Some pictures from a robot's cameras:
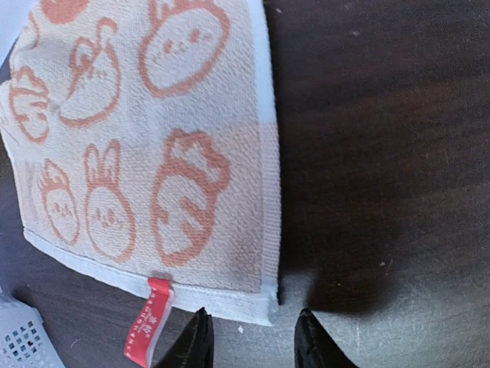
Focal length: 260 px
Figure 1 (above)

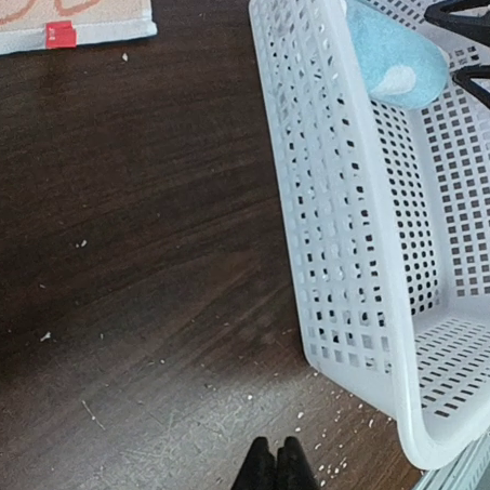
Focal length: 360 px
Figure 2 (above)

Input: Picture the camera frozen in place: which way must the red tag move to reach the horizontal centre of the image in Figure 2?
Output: right
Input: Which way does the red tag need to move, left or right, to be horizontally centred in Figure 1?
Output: right
